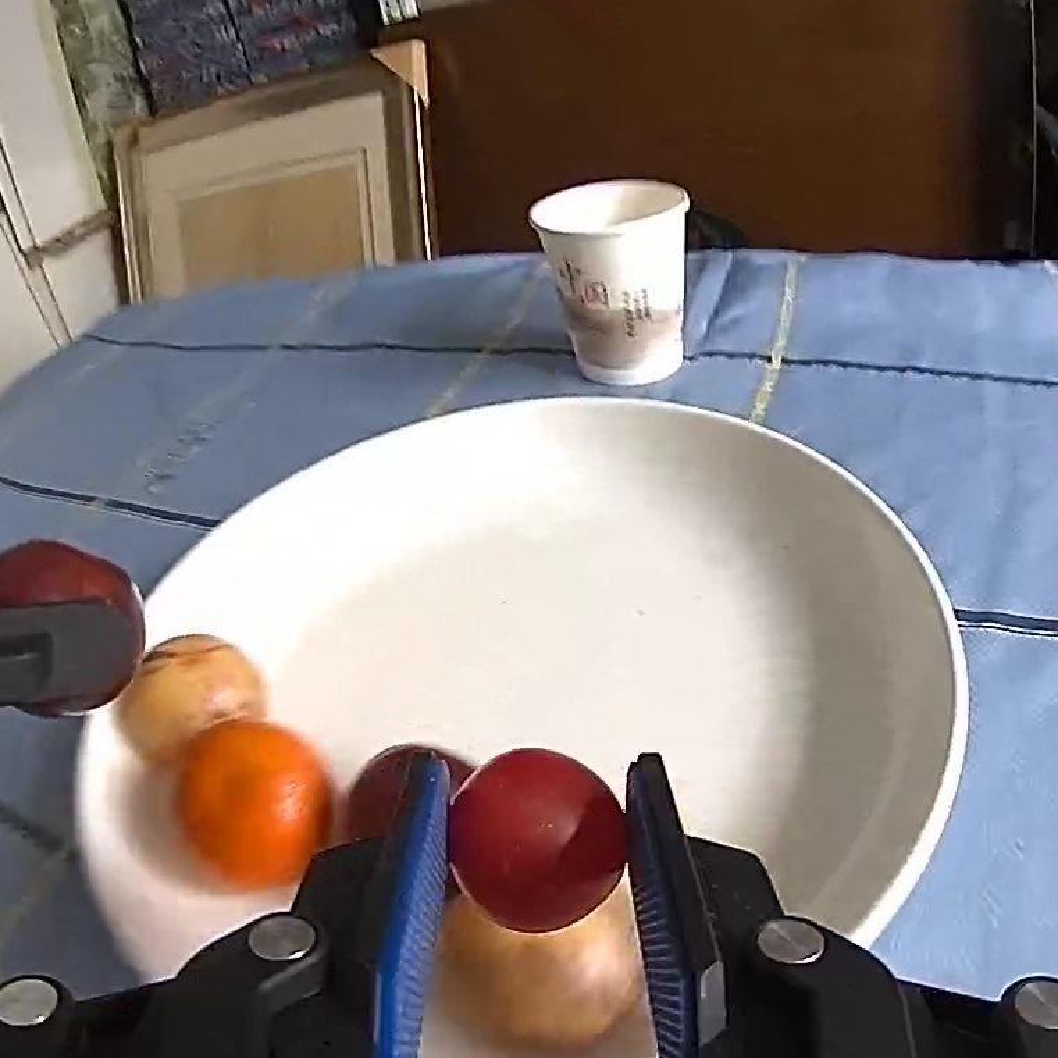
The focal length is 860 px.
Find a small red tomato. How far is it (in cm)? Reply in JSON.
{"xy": [537, 829], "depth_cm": 11.7}
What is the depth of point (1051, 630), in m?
0.245
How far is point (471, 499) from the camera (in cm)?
32.5
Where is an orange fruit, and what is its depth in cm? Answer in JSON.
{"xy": [252, 784], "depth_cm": 20.0}
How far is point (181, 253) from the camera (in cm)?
137.3
